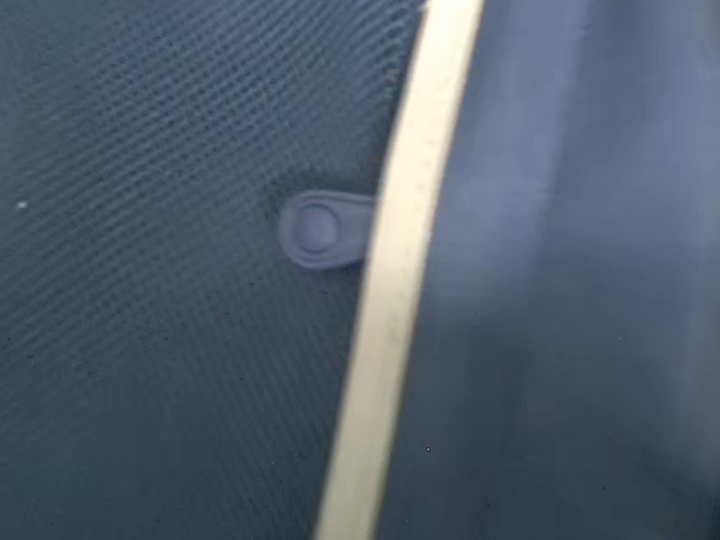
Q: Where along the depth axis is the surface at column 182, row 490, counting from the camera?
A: ~11.8 cm.
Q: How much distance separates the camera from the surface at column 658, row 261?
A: ~9.2 cm.
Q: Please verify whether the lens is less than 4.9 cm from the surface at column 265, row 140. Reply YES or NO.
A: NO.
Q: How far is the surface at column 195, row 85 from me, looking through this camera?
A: ~12.0 cm.
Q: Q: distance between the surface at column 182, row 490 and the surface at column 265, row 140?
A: ~6.1 cm.
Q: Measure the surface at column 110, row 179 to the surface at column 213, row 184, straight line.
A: ~2.0 cm.
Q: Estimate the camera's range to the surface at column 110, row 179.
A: ~12.3 cm.
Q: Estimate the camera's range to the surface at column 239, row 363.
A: ~11.6 cm.
